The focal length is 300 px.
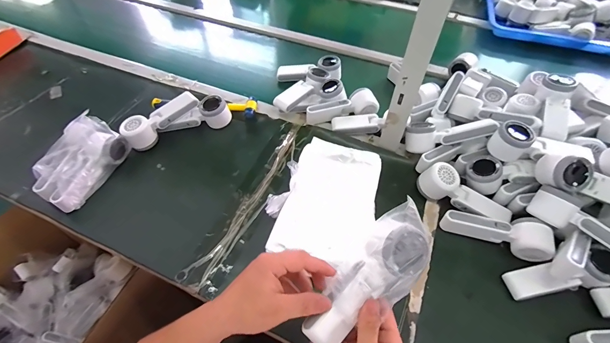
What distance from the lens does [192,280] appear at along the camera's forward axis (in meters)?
0.48

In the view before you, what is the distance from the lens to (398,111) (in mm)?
568

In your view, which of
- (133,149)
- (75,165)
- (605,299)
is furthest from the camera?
(133,149)

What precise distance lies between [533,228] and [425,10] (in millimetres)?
386

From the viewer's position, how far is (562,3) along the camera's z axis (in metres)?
0.95

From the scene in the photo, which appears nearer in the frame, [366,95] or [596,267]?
[596,267]

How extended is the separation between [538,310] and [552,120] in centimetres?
34.5

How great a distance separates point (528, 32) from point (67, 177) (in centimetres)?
125.9

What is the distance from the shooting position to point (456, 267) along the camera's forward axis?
511 millimetres

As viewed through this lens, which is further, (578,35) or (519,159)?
(578,35)

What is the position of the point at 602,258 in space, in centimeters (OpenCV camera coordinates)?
(45.0, 13.2, 46.0)

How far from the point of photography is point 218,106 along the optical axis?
2.148 ft

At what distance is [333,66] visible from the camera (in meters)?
0.77

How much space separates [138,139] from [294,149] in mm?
323

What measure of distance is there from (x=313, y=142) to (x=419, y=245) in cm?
29.8

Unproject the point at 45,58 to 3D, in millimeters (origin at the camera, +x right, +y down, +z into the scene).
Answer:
(-721, -316, 846)

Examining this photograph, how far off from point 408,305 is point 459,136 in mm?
332

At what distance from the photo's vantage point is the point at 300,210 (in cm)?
51.1

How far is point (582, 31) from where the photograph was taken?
893 millimetres

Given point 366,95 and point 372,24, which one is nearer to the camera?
point 366,95

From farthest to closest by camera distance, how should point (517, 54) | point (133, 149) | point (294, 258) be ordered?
point (517, 54) > point (133, 149) > point (294, 258)

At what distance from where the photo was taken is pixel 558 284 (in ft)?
1.50

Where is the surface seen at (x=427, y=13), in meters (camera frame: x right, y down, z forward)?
(0.172, -0.221, 0.426)
